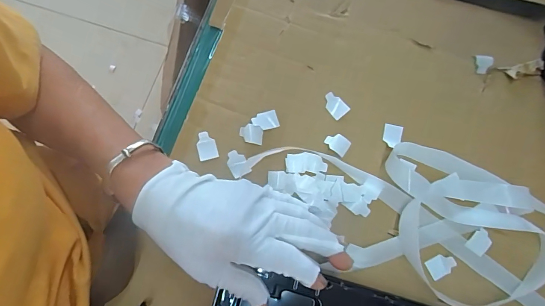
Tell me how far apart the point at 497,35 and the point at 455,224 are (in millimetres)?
208

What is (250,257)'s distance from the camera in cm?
23.8

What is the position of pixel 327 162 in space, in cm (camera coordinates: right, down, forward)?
(5.3, 0.9, 33.2)

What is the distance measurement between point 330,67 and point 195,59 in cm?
13.8

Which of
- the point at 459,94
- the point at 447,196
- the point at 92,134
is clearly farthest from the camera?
the point at 459,94

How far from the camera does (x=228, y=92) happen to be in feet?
1.13

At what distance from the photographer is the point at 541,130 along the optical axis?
0.34 m

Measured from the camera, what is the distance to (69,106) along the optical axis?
287 millimetres

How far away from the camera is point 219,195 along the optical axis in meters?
0.26

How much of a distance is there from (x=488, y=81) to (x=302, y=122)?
0.20 metres

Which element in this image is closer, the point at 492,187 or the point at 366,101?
the point at 492,187

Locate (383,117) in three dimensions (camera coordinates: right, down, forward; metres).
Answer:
(0.110, -0.035, 0.341)

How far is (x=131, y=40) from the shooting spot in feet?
3.98

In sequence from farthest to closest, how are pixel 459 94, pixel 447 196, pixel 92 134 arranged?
pixel 459 94
pixel 447 196
pixel 92 134

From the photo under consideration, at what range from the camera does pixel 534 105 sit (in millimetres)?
342

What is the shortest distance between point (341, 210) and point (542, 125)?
0.21 m

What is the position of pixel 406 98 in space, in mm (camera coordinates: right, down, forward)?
(134, -55, 344)

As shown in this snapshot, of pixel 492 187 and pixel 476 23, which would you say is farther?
pixel 476 23

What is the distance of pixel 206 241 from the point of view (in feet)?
0.79

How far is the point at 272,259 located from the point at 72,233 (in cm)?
15.5

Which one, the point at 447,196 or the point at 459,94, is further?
the point at 459,94

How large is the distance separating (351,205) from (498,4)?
276mm

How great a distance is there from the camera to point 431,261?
312mm
